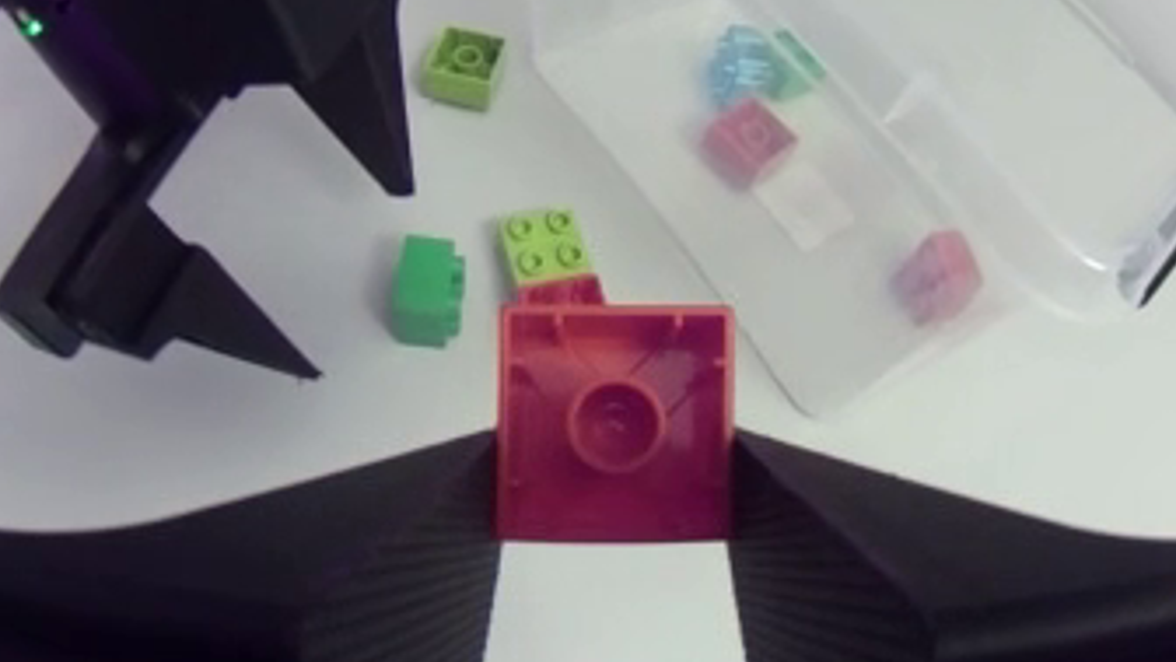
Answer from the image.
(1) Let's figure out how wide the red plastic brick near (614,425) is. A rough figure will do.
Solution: 3 centimetres.
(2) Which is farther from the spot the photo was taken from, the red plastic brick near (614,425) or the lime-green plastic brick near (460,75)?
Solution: The lime-green plastic brick.
